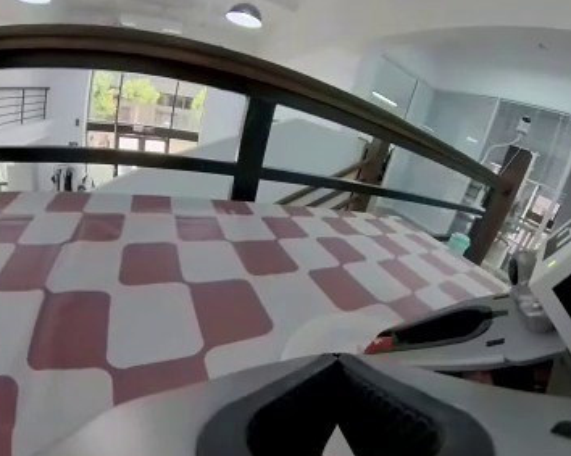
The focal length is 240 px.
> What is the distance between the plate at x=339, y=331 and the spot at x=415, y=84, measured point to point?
About 4.4 metres, straight-line.
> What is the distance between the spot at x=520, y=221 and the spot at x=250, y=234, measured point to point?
About 3.6 metres, straight-line.
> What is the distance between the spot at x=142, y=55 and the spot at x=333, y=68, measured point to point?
About 3.6 metres, straight-line.
